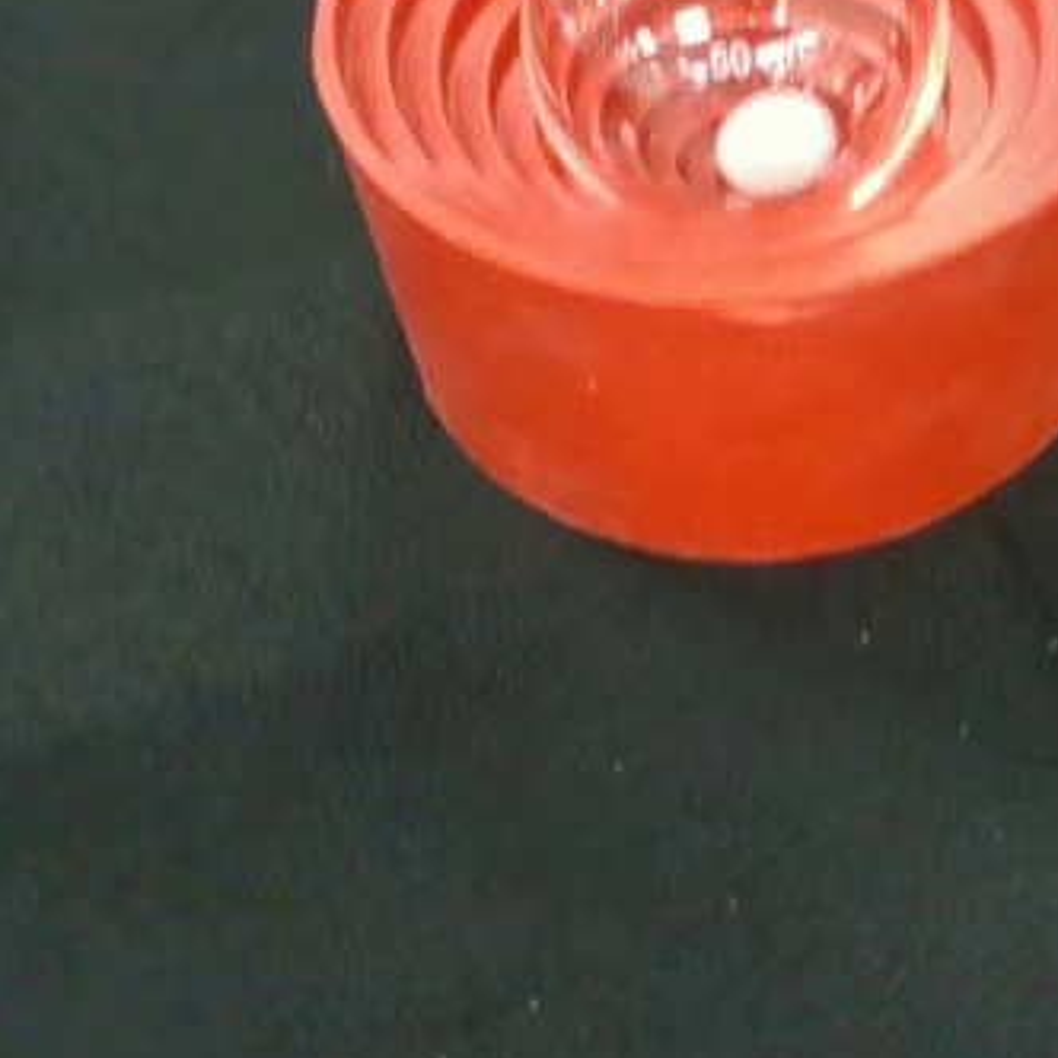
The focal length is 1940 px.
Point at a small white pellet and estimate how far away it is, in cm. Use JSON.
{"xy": [779, 148], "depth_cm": 20.5}
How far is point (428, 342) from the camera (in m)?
0.23
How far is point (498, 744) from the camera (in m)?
0.21
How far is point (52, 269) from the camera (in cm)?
26.6
